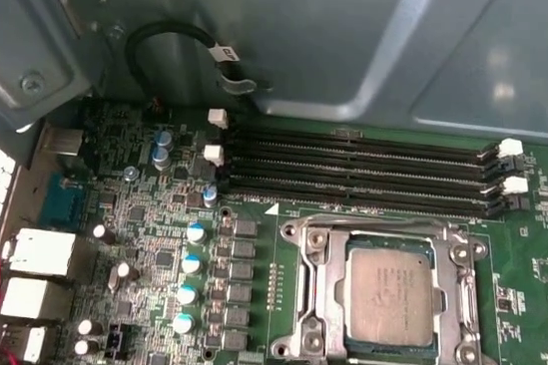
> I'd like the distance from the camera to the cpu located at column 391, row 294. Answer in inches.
~7.0 in.
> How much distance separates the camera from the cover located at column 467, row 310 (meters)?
~0.179 m.
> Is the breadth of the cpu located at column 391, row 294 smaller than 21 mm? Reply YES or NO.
NO.
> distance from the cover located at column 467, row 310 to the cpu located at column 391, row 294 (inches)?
~1.4 in.
